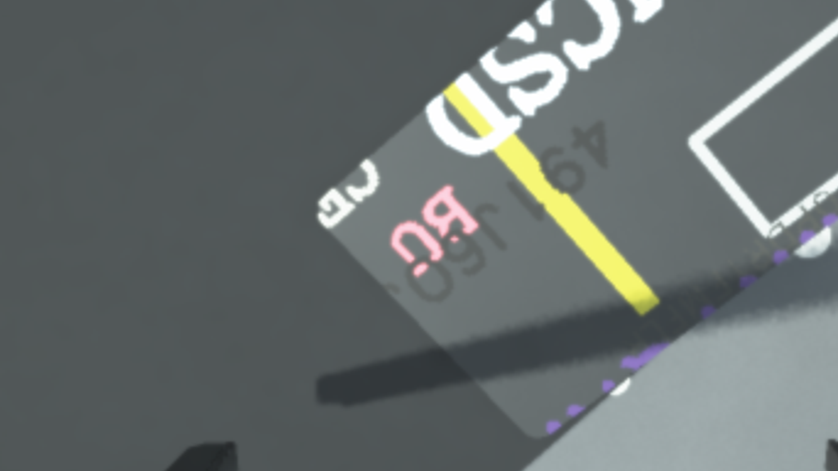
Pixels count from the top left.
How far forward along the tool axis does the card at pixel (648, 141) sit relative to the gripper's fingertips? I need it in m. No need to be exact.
0.01 m along the approach axis.
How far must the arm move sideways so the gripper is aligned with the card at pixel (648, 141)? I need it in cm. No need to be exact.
Just about 2 cm right.
